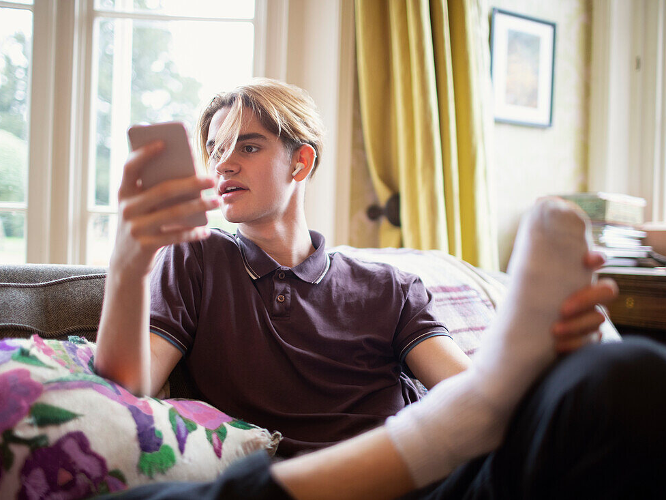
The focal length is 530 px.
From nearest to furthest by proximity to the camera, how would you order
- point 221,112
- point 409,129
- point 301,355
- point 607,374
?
1. point 607,374
2. point 301,355
3. point 221,112
4. point 409,129

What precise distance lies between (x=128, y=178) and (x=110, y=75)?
1.48 m

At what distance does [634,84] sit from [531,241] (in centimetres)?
223

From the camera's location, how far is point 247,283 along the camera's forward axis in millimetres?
996

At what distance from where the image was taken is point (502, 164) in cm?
220

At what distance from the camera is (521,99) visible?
220 cm

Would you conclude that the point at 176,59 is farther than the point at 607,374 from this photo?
Yes

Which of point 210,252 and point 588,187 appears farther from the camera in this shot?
point 588,187

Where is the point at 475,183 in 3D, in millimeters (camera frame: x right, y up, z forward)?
(515, 239, 1908)

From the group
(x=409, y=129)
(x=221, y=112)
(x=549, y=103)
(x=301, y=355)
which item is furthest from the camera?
(x=549, y=103)

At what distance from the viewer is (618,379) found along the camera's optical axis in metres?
0.51

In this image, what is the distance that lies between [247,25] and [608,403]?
1.89 meters

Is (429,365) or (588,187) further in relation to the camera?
(588,187)

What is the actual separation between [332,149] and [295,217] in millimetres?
804

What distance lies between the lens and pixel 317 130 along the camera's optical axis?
122 centimetres

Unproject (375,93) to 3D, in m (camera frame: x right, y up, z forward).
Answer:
(0.15, 0.55, 1.87)

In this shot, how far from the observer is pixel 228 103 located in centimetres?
112

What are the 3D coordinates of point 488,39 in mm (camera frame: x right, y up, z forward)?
(623, 841, 2114)

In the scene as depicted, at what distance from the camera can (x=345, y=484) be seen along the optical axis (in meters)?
0.55

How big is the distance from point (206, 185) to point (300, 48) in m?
1.47

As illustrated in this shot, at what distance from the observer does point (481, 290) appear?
1.37 m

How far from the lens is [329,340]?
0.98 m

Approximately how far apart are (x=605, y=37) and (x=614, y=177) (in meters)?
0.61
